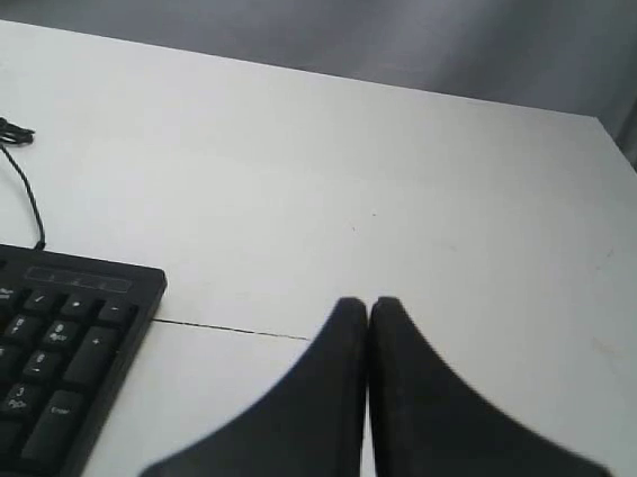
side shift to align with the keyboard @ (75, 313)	left: 6 inches
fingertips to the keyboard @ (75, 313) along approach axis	6 inches
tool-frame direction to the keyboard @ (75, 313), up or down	down
